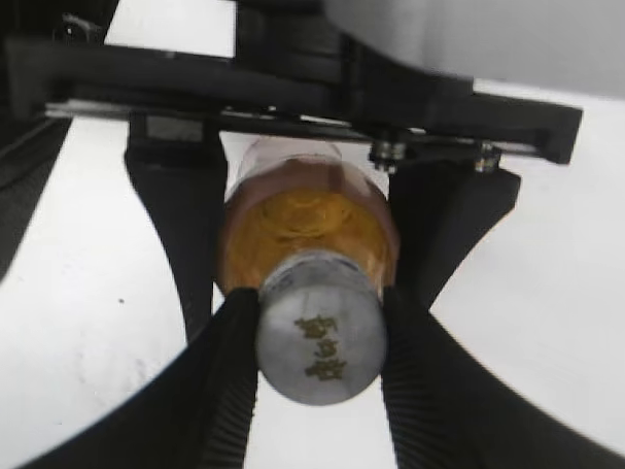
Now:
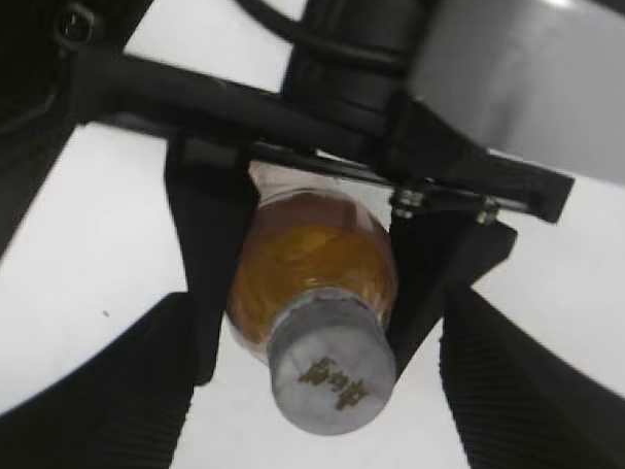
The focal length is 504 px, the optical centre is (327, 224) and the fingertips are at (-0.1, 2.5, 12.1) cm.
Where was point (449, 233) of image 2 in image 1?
[447, 188]
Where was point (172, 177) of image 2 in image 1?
[133, 157]
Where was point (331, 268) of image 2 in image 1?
[321, 233]
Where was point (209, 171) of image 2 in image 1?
[176, 145]
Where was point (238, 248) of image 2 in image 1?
[217, 221]
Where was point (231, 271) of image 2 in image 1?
[214, 244]
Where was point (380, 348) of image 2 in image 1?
[366, 307]
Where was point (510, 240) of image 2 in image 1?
[514, 188]
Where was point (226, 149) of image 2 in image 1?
[190, 123]
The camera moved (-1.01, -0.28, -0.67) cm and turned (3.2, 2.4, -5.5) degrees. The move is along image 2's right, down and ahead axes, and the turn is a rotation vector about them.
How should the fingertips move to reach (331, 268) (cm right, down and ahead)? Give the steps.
Same point in image 1: (321, 233)
Lens distortion: small
Corrected for the turn = (321, 233) rotated by (-3.2, -2.4, 5.5) degrees = (298, 260)
Shift in x = 298 - 331 = -33 px
Pixels from centre = 298 - 327 = -29 px
Depth = (focal length * move right - pixels from centre * move ahead) / shift = (504 * (-1.01) - (-29) * (-0.67)) / (-33) = (-509.04 - 19.43) / (-33) = -528.47 / (-33) = 16.0 cm
Right of the camera = (x - centre x) * depth / focal length = (331 - 327) * 16.0 / 504 = 0.1 cm
Down from the camera = (y - centre y) * depth / focal length = (268 - 224) * 16.0 / 504 = 1.4 cm
From the fingertips = (right, down, depth) - fingertips = (0.1, 1.4, 16.0) - (-0.1, 2.5, 12.1) = (0.2, -1.1, 3.9) cm
If I closed now, would that point be between the fingertips? no
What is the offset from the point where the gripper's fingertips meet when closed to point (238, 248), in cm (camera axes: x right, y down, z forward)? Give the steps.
Same point in image 1: (217, 221)
Lens distortion: small
Corrected for the turn = (217, 221) rotated by (-3.2, -2.4, 5.5) degrees = (194, 238)
Shift in x = 194 - 238 = -44 px
Pixels from centre = 194 - 327 = -133 px
Depth = (focal length * move right - pixels from centre * move ahead) / shift = (504 * (-1.01) - (-133) * (-0.67)) / (-44) = (-509.04 - 89.11) / (-44) = -598.15 / (-44) = 13.6 cm
Right of the camera = (x - centre x) * depth / focal length = (238 - 327) * 13.6 / 504 = -2.4 cm
Down from the camera = (y - centre y) * depth / focal length = (248 - 224) * 13.6 / 504 = 0.6 cm
From the fingertips = (right, down, depth) - fingertips = (-2.4, 0.6, 13.6) - (-0.1, 2.5, 12.1) = (-2.3, -1.9, 1.5) cm
If I closed now, would that point be between the fingertips? no
